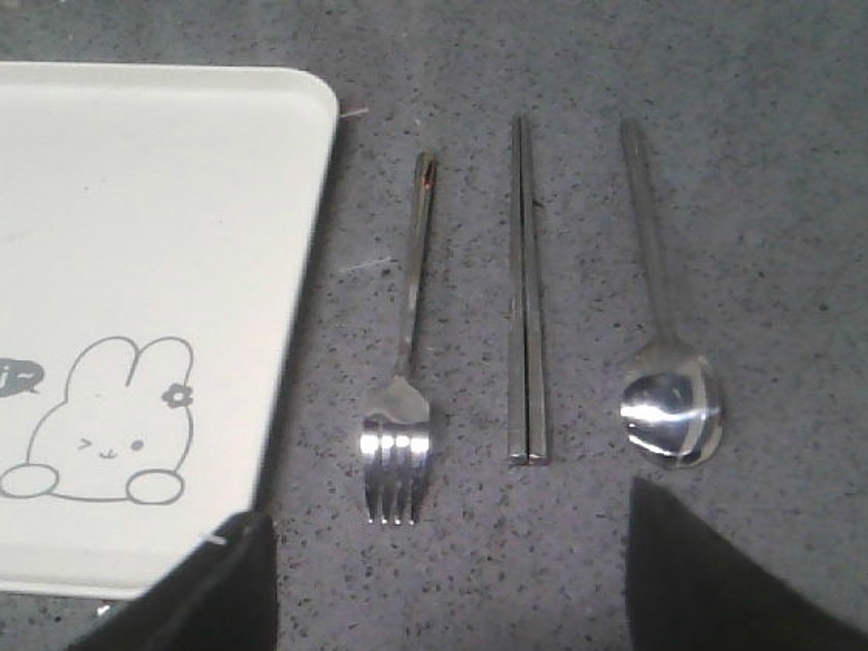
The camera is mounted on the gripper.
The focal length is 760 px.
<question>From this camera angle, which side of the fork at (395, 444) should you search to find the spoon at (670, 401): right or left?</question>
<answer>right</answer>
<question>Which edge of the photo, left or right, is the spoon at (670, 401) nearer to?</question>
<answer>right</answer>
<question>Compared with the spot now at the image centre, does the plate at (133, 201) slip out of the picture earlier or later when the camera turns right?</question>
<answer>earlier</answer>
